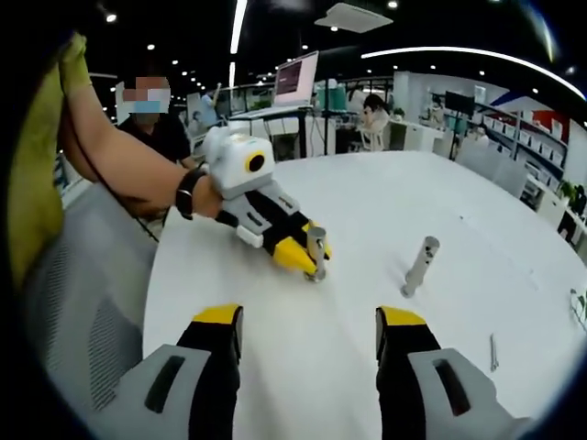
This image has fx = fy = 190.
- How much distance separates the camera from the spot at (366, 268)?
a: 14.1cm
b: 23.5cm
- b
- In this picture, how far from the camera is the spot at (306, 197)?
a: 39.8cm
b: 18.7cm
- a
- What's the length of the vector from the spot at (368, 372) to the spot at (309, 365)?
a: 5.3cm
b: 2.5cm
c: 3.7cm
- a
